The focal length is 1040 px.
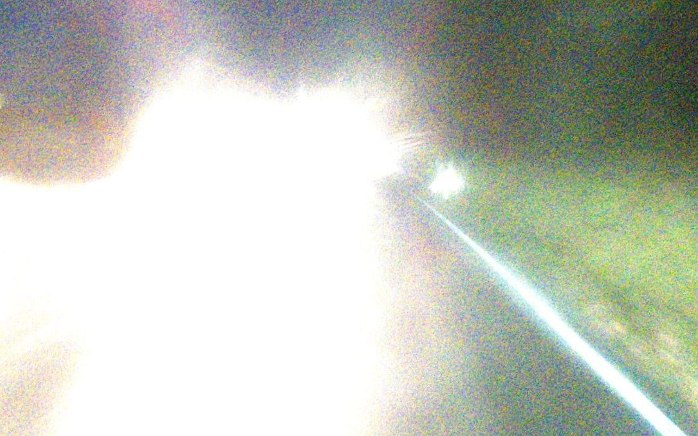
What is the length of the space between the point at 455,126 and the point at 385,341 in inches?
2424

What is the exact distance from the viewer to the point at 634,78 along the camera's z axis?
23.6 meters

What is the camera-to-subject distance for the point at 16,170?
21.5m

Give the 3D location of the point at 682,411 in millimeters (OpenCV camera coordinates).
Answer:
(2041, 1127, 6313)

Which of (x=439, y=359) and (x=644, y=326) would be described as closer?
(x=439, y=359)

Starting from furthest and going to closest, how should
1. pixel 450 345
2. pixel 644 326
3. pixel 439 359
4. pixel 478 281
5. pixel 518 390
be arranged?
pixel 478 281, pixel 644 326, pixel 450 345, pixel 439 359, pixel 518 390

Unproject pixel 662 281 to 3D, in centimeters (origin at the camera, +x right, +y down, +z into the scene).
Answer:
(363, 71, 1191)

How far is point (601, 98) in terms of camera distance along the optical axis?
25.9m

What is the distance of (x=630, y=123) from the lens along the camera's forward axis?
24.9m

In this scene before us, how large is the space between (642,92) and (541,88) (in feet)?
57.4

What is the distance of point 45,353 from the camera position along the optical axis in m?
8.13

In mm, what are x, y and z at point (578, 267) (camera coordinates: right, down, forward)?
(2946, 609, 13274)

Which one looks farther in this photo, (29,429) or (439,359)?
(439,359)

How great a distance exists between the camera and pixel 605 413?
636 centimetres

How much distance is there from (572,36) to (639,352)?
25.3 meters

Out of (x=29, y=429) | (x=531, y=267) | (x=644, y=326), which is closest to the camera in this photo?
(x=29, y=429)

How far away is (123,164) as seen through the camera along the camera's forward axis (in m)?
30.7

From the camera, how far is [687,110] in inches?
841

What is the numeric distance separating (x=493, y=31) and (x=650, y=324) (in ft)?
141

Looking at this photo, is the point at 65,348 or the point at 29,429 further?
the point at 65,348

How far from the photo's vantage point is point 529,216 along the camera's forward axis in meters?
22.5

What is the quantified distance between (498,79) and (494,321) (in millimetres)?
35265

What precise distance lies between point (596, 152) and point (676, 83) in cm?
443
